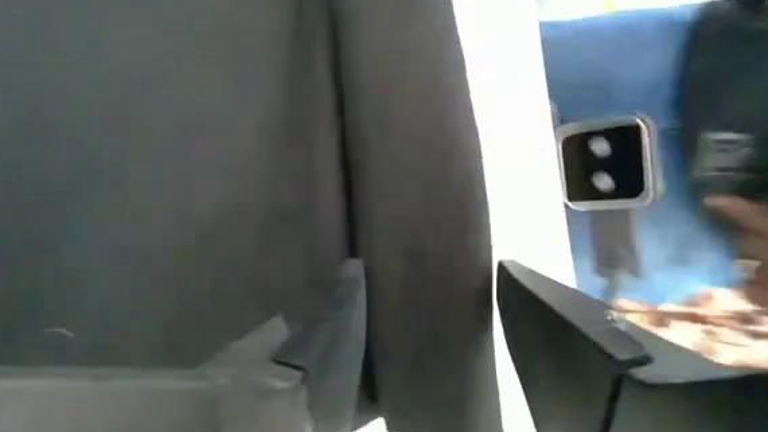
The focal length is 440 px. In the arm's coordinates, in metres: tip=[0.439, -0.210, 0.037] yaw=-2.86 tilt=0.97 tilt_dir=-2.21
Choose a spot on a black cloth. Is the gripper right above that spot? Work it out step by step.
Black cloth: at (219, 135)
Where the gripper would land: (389, 287)
Error right in the image: about -0.037 m
Error up in the image: about 0.040 m
Image right, in the arm's axes = (cos(yaw), sin(yaw)) = (cos(-2.86), sin(-2.86)) = (-0.961, -0.278)
Image up, in the arm's axes = (-sin(yaw), cos(yaw)) = (0.278, -0.961)
Move = error right * image right + error up * image up = -0.037 * (-0.961, -0.278) + 0.040 * (0.278, -0.961) = (0.047, -0.028) m
Target = tip + move = (0.439, -0.210) + (0.047, -0.028) = (0.486, -0.238) m
Length of the move = sqrt(0.047^2 + (-0.028)^2) = 0.055 m
Lined up (within 0.02 m)? 0.055 >= 0.02, so no
